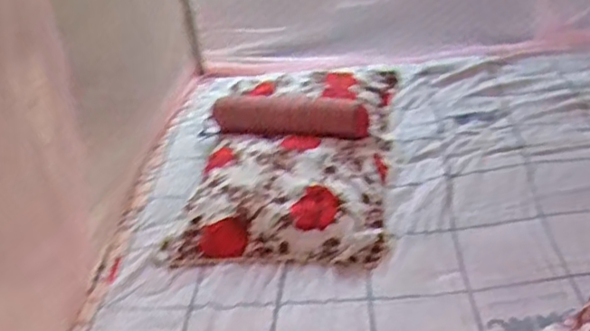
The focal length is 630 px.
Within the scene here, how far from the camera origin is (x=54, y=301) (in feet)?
5.442

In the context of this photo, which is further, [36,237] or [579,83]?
[36,237]

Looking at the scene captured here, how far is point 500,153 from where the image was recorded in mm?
1245

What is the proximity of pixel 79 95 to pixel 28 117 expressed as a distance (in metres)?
0.147

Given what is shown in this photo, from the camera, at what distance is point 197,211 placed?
1.154 m

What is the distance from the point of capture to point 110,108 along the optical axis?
1.674 m

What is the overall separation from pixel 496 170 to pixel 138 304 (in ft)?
2.281

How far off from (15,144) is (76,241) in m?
0.303

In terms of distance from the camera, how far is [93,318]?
99.8 cm

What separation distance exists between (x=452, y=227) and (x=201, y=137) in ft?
1.952

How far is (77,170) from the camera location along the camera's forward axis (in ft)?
5.544

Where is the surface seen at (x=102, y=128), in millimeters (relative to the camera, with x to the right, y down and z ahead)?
(-517, -99, 1692)

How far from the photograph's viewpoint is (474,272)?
100.0cm

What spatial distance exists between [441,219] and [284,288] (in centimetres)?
30.9

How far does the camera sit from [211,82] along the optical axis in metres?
1.711

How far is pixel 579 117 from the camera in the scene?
1322 mm

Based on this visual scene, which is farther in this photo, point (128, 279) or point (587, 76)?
point (587, 76)

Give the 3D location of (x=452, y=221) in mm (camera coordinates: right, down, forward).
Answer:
(277, 98, 1112)

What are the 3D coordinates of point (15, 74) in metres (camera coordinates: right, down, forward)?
(-0.719, -0.234, 1.620)

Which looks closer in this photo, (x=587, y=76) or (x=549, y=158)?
(x=549, y=158)

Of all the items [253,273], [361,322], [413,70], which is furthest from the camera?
[413,70]

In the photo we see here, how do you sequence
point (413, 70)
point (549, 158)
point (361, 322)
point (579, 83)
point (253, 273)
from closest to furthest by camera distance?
point (361, 322) < point (253, 273) < point (549, 158) < point (579, 83) < point (413, 70)

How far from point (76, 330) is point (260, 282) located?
0.991ft
